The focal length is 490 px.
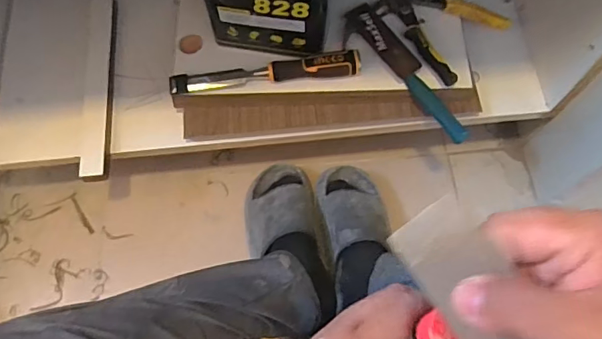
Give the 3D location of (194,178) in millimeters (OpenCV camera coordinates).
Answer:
(-189, 15, 866)

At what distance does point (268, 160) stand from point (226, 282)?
0.882 feet

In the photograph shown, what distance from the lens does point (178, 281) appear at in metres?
0.623

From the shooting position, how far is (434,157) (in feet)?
2.915

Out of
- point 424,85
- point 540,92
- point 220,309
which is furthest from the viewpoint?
point 540,92

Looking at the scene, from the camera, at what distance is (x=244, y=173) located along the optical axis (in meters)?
0.858

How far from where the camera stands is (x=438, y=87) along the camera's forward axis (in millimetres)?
704

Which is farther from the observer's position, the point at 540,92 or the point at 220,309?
the point at 540,92

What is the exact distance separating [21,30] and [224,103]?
383 mm

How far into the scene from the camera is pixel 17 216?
0.842 metres

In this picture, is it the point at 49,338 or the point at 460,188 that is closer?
the point at 49,338

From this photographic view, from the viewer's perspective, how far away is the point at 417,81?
696mm

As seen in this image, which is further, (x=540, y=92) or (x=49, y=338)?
(x=540, y=92)

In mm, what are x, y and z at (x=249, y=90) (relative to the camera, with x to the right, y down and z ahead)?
(-75, -114, 708)

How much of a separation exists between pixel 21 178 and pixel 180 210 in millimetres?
286

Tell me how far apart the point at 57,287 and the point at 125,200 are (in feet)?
0.571

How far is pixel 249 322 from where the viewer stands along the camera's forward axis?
0.623m

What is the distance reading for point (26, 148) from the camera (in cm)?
73.0

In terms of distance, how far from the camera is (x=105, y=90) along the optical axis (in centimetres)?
74.5

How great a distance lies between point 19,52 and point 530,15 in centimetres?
82.7

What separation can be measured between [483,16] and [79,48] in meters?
0.625

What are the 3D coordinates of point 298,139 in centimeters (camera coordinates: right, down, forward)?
(-0.3, -4.5, 73.0)

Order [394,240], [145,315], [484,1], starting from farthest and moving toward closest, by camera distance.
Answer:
1. [484,1]
2. [145,315]
3. [394,240]
